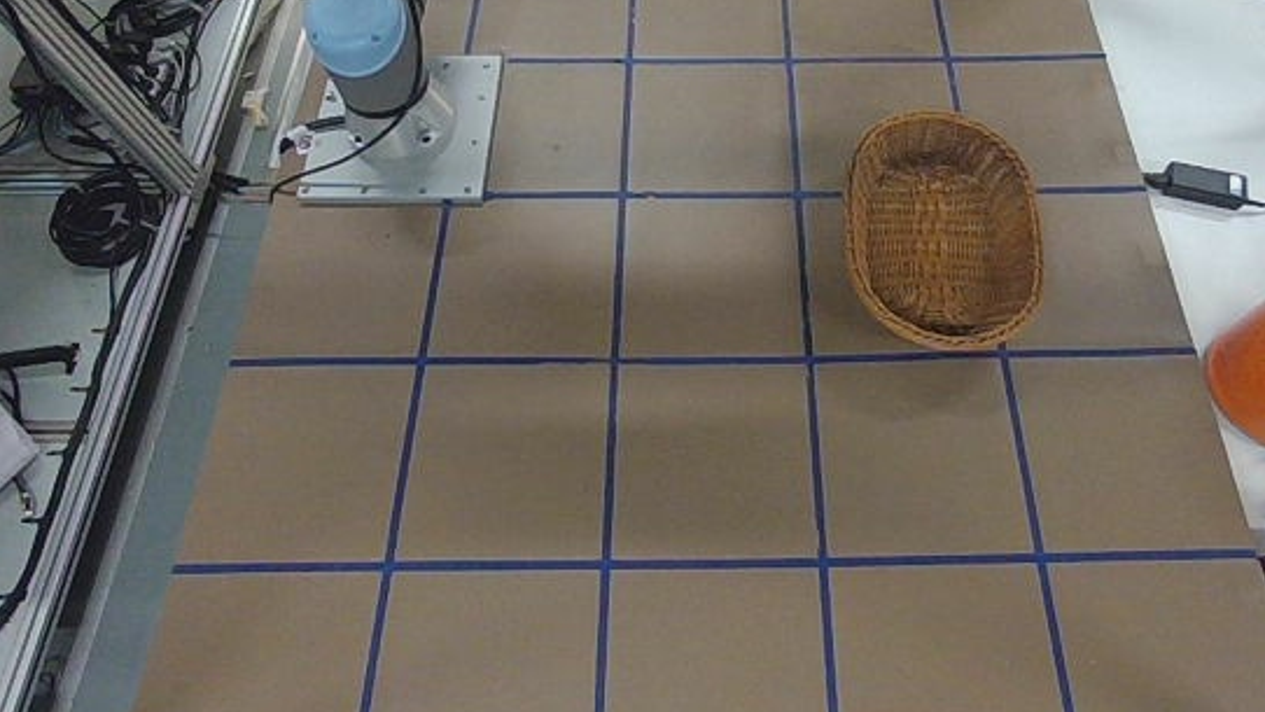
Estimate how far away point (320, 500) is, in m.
0.98
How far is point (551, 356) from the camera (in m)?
1.07
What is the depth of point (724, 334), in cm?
108.3
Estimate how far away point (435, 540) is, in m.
0.96
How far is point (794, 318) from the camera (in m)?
1.09
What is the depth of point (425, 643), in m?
0.91
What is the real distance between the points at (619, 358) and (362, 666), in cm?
42.3
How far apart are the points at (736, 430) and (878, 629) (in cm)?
26.1
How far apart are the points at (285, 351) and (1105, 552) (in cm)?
99.1
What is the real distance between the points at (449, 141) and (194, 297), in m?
1.19
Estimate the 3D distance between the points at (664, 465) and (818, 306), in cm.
27.8
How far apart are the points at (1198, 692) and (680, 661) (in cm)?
53.1
